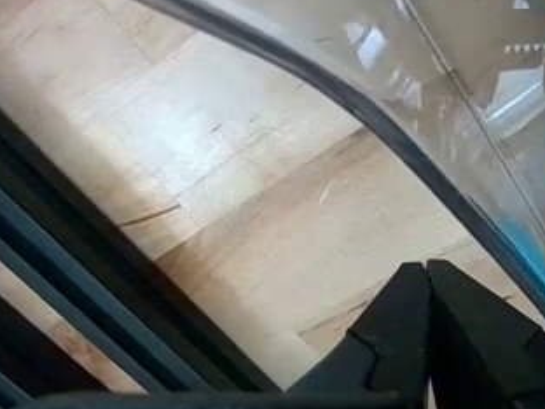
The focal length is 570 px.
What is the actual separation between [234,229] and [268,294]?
24 millimetres

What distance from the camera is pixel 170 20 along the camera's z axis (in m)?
0.14

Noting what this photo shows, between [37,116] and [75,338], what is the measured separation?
0.08 meters

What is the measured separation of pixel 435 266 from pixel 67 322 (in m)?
0.14

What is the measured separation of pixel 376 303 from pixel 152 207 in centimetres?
10.0

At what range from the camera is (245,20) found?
13.7 centimetres

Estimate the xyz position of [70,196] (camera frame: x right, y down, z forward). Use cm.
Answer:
(-5.6, -0.2, 17.3)

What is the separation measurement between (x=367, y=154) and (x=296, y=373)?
8.2 centimetres

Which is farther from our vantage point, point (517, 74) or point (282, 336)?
point (282, 336)

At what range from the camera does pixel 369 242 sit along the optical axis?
15.9cm

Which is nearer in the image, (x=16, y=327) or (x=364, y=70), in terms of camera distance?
(x=364, y=70)

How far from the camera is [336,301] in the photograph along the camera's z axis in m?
0.17

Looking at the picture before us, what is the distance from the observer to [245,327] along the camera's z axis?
0.602 ft

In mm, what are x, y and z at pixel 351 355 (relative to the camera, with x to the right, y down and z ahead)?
(10, 18, 67)

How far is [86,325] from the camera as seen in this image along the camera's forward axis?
192 millimetres

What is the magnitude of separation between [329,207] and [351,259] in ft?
0.06

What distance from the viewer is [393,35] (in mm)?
130

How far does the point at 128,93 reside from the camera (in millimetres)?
154

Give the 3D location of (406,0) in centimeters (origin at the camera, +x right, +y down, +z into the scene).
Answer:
(3.1, -4.7, 12.5)

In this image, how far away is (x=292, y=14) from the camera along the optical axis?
0.13m
